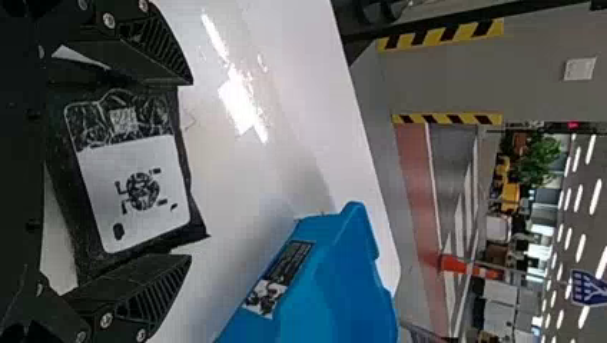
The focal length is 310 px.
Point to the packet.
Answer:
[139,189]

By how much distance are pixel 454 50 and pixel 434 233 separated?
2.972 m

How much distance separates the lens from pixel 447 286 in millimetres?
5315

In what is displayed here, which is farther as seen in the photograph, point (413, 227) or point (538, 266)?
point (538, 266)

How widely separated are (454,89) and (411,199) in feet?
4.753

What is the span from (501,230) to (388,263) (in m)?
9.839

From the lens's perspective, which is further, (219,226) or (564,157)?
(564,157)

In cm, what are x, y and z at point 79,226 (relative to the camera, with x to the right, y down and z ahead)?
(-14.4, 3.6, 19.7)

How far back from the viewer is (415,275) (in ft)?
12.284

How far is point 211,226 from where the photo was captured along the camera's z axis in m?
0.284

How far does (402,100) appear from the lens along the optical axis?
2.436 metres

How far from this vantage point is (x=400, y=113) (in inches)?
99.30

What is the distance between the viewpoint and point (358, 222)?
0.365m

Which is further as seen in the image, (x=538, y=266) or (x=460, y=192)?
(x=538, y=266)

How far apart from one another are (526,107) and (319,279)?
2217 millimetres

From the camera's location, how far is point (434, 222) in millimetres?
4269

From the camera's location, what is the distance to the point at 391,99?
2.482 m

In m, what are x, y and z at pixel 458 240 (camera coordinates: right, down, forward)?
(2.927, 1.334, 5.821)
